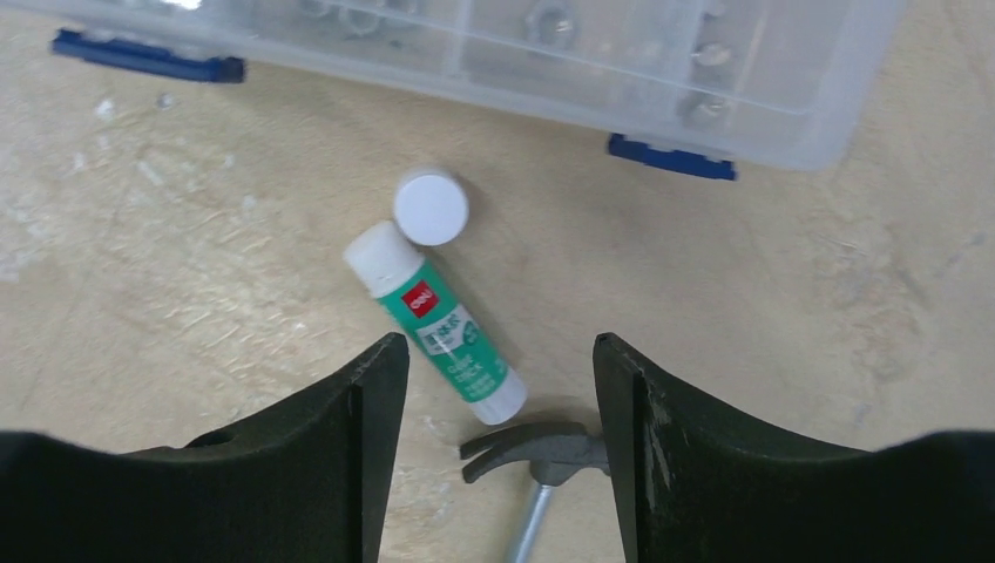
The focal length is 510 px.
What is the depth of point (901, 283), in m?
0.21
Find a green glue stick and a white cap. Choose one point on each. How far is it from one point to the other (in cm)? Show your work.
Green glue stick: pixel (403, 280), depth ≈ 14.5 cm
White cap: pixel (430, 199), depth ≈ 13.8 cm
Gap in the image plane ≈ 2.3 cm
Depth gap = 14.5 − 13.8 = 0.7 cm
Total distance = √(gap in the image plane² + depth gap²) = √(2.3² + 0.7²) = 2.4 cm
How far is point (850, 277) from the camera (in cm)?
20.4
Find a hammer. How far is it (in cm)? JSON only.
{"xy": [557, 446], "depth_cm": 18.4}
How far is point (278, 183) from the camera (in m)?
0.15
